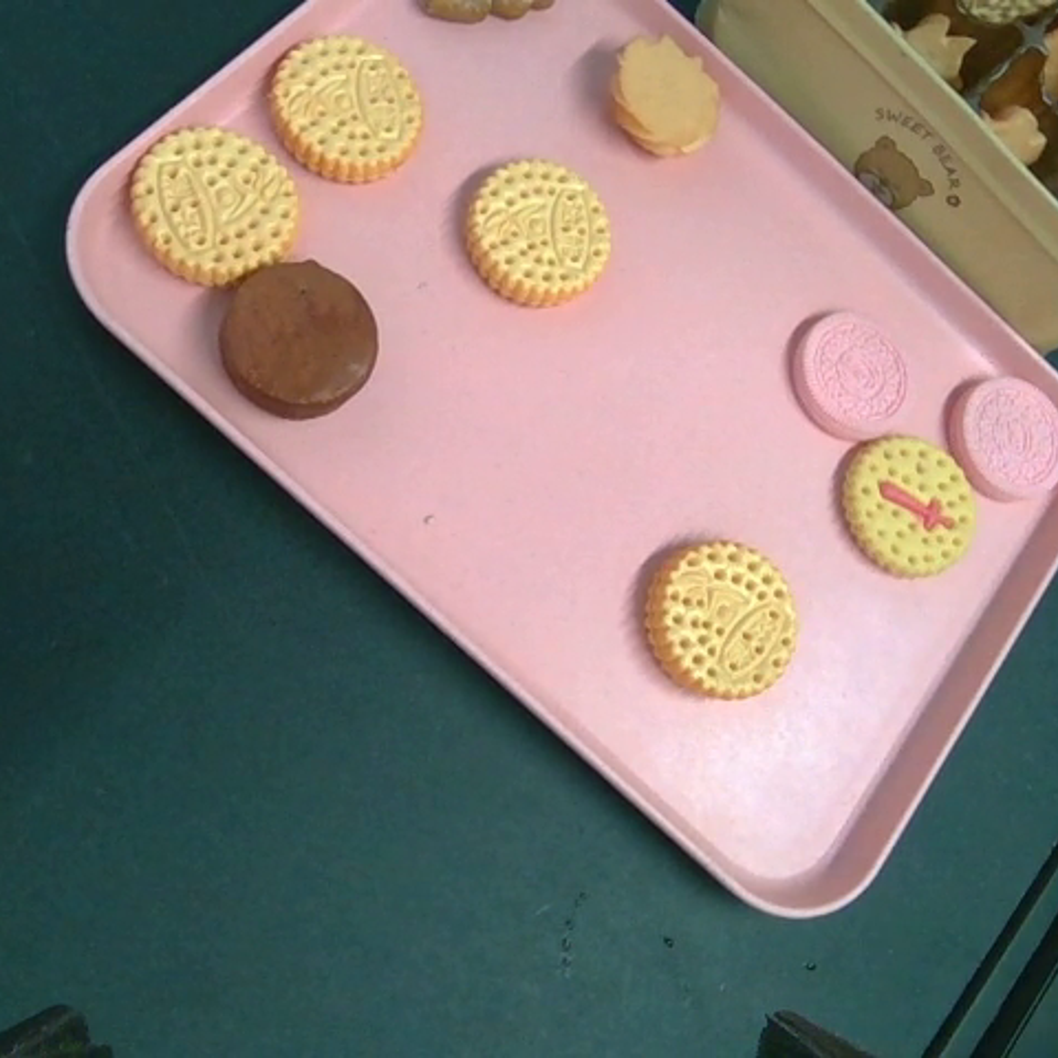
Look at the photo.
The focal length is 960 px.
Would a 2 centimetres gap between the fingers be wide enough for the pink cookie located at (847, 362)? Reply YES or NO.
NO

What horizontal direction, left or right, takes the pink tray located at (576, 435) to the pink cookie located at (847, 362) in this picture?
Right

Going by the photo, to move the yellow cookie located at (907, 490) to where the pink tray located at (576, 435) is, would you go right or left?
Left

